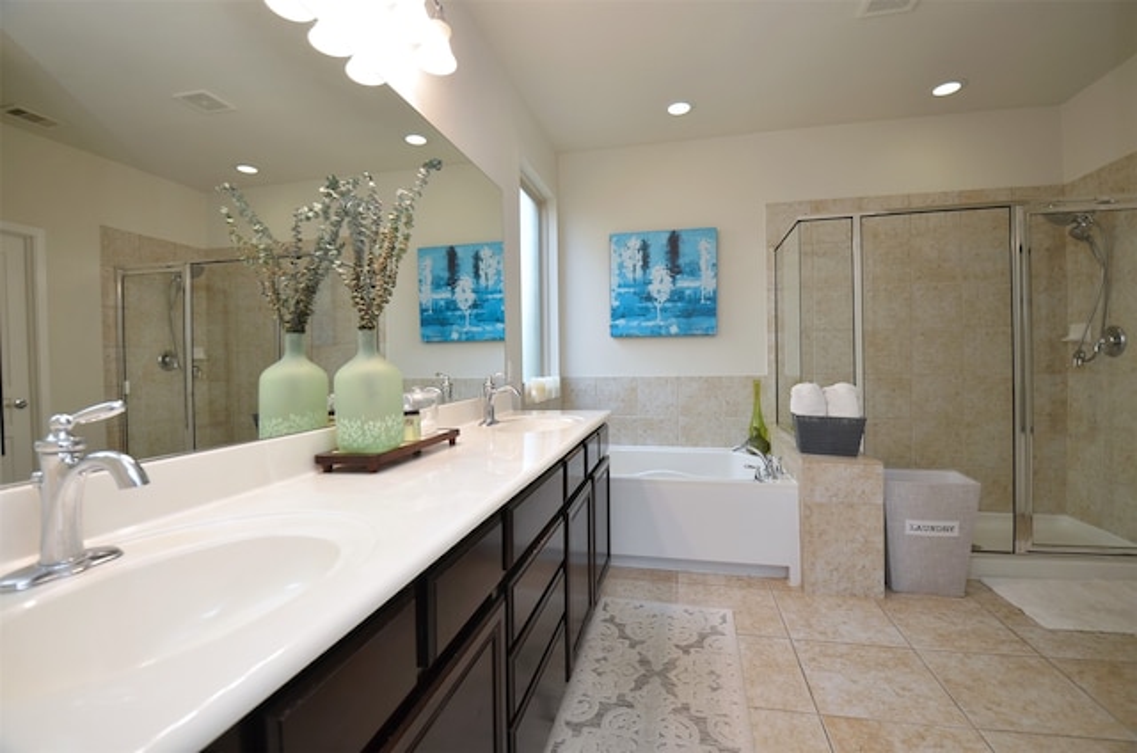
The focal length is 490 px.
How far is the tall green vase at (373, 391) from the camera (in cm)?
118.9
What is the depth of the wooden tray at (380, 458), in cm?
114.2
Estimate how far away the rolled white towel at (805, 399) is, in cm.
237.7
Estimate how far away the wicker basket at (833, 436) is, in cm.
231.6
